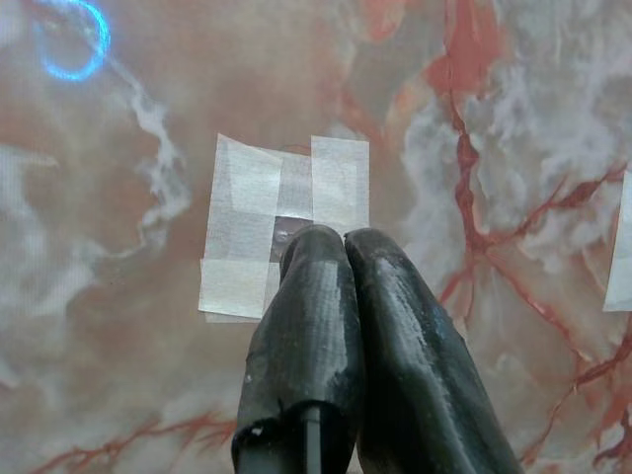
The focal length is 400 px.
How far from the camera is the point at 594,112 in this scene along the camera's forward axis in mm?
270

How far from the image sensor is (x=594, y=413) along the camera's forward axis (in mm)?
311

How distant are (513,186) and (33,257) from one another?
0.910ft

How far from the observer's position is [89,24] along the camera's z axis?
18.2 centimetres

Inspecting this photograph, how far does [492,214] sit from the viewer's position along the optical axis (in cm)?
26.0

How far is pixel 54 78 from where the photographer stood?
18.0 centimetres

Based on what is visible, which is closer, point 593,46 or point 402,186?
point 402,186

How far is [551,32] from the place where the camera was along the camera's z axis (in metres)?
0.254

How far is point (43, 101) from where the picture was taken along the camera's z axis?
18.0 cm

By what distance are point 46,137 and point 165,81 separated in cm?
6.0

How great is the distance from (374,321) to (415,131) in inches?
7.69

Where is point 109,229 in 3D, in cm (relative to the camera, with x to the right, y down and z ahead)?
(-10.1, 0.0, 19.4)

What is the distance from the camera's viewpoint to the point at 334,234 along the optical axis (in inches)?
3.59

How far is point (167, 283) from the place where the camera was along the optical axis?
20.5 cm

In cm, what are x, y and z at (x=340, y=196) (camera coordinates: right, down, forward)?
(1.4, -1.9, 22.8)

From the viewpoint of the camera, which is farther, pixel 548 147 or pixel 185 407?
pixel 548 147

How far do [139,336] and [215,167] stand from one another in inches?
3.77

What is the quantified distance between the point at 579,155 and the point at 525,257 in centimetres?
7.9

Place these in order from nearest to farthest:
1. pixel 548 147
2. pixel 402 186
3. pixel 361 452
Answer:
pixel 361 452, pixel 402 186, pixel 548 147

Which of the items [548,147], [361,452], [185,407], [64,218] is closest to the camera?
[361,452]

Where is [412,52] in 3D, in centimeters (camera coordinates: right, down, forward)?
(5.7, -10.3, 23.2)

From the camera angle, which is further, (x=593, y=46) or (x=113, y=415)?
(x=593, y=46)

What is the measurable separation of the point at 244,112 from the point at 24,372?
167 millimetres
